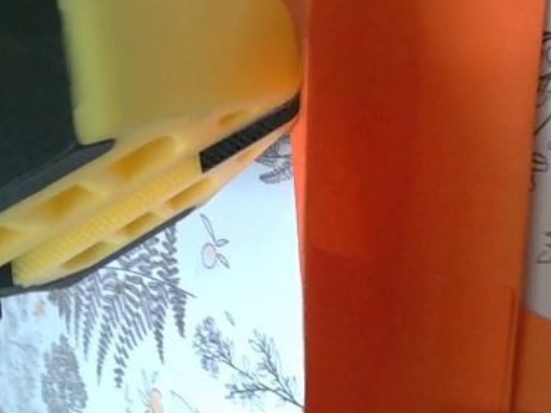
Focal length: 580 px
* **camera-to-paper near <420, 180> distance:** 104 millimeters.
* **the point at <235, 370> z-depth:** 167 millimeters.
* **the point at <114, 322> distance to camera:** 242 millimeters.
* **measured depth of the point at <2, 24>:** 68 millimeters.
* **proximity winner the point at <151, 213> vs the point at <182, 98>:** The point at <182, 98>.
